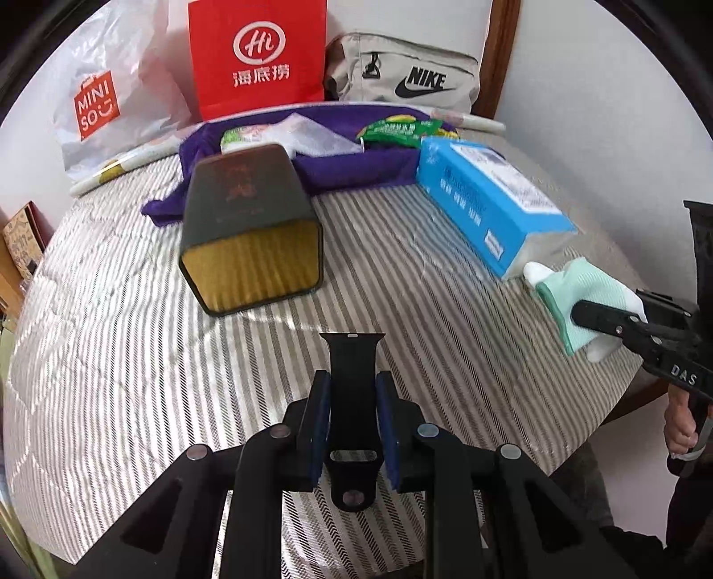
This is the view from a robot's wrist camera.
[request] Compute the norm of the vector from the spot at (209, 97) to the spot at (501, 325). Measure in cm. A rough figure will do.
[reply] My estimate is 53 centimeters.
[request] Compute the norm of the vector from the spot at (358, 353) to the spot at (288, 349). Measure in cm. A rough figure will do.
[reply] My estimate is 5 centimeters.
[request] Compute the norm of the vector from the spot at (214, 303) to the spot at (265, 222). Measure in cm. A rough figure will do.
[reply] My estimate is 6 centimeters.
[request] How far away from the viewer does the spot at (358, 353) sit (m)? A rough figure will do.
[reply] I'd say 0.13 meters.
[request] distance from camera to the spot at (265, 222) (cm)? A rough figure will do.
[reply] It's about 13 centimeters away.
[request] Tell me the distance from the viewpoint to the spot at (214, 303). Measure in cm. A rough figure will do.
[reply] Around 15 centimeters.
